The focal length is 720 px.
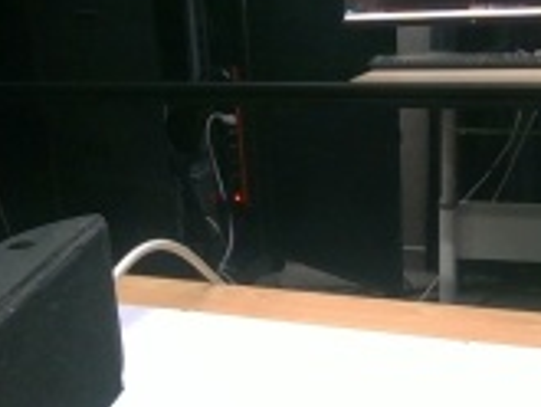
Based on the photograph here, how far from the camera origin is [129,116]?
1.767 meters

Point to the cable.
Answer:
[162, 244]

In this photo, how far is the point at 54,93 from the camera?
1425 millimetres

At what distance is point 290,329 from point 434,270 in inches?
72.84

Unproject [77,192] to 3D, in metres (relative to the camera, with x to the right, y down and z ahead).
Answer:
(-0.457, -0.029, 1.809)

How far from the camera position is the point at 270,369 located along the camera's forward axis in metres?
0.434

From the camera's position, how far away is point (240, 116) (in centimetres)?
241.3

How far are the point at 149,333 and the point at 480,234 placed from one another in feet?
5.203

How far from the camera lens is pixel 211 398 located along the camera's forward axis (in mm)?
406

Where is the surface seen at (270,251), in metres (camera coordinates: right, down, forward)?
(0.011, 0.166, 2.530)

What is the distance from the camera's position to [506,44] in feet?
5.932

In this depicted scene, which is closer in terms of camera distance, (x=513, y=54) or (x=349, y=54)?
(x=513, y=54)

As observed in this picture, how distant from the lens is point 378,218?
2264 mm

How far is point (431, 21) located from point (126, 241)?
36.97 inches

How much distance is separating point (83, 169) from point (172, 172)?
0.207 meters

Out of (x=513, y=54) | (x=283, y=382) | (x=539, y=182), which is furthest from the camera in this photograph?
(x=539, y=182)

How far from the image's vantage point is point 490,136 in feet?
7.160

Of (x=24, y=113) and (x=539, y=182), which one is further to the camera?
(x=539, y=182)
